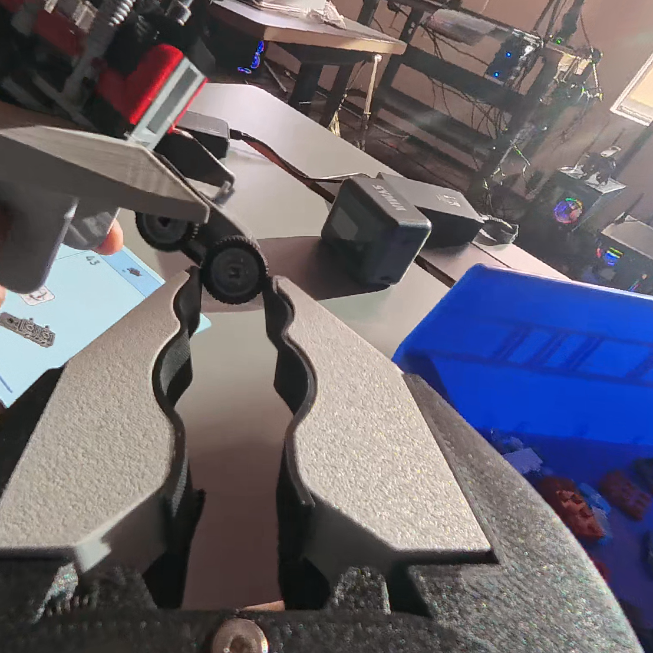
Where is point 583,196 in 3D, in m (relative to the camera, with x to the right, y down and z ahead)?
(1.207, -0.641, 2.604)

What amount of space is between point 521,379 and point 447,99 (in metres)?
3.461

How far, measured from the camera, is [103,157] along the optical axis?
0.122 metres

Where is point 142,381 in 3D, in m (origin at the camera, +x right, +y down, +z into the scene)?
(-0.036, 0.010, 0.087)

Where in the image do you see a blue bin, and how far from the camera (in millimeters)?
(593, 364), 298 millimeters

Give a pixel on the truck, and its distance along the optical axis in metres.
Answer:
[103,52], 0.124 metres

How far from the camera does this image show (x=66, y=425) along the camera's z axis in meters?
0.075

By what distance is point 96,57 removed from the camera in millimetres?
124

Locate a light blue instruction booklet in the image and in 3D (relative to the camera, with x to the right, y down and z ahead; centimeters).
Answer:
[97,303], at (-13.7, -1.4, 26.1)

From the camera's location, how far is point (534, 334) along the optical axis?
0.271m

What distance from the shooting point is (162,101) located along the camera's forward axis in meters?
0.138

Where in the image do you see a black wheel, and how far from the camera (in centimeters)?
[235, 271], 13.3 centimeters

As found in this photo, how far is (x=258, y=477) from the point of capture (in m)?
0.223

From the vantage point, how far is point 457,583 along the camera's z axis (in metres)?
0.066

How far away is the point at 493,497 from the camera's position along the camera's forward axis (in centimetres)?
7.8
